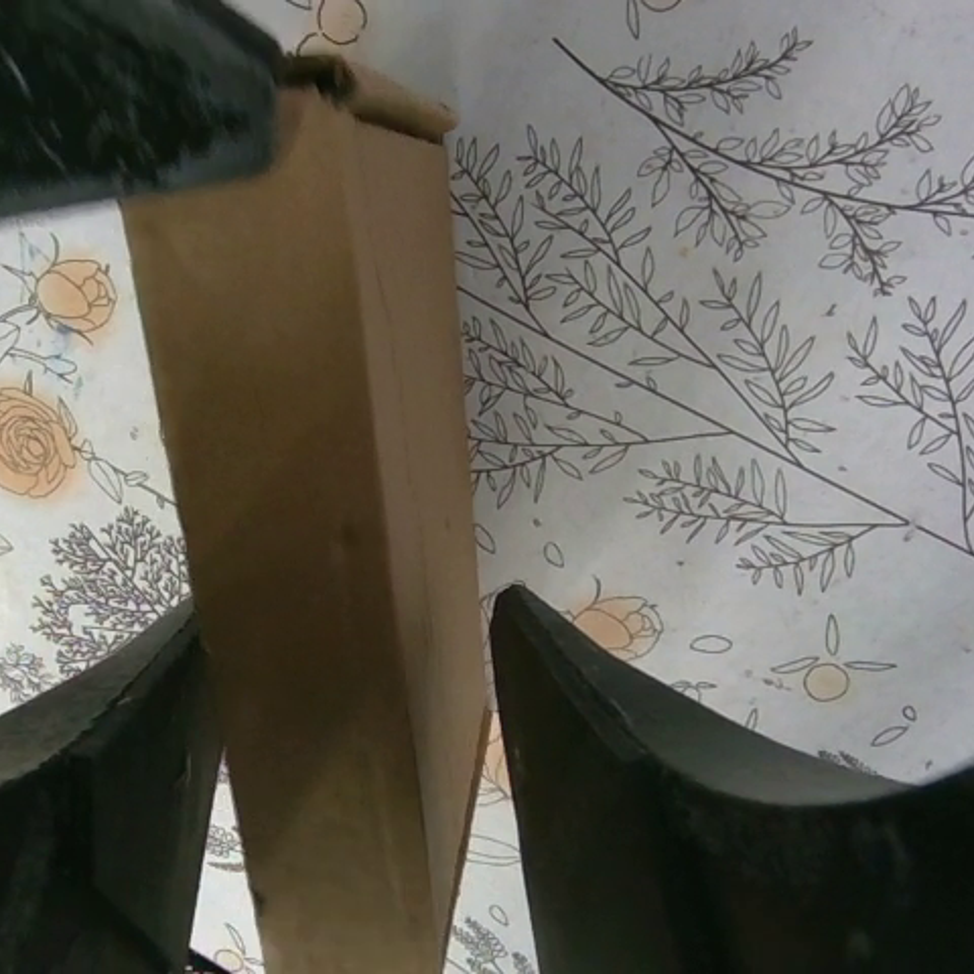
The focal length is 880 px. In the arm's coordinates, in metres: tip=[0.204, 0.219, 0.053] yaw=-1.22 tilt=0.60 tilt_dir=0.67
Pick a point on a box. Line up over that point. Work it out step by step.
Box: at (295, 262)
Where the gripper would land: (360, 604)
Offset right in the picture ≈ 0.001 m
Offset up in the picture ≈ 0.058 m
Picture right, in the arm's axes = (cos(yaw), sin(yaw)) = (cos(-1.22), sin(-1.22)) = (0.344, -0.939)
Picture up, in the arm's axes = (-sin(yaw), cos(yaw)) = (0.939, 0.344)
Move = offset right * picture right + offset up * picture up = 0.001 * (0.344, -0.939) + 0.058 * (0.939, 0.344) = (0.055, 0.019) m
New position = tip + move = (0.204, 0.219) + (0.055, 0.019) = (0.259, 0.238) m
Distance to move = sqrt(0.055^2 + 0.019^2) = 0.058 m
Already lined up (within 0.02 m)? 0.058 >= 0.02, so no
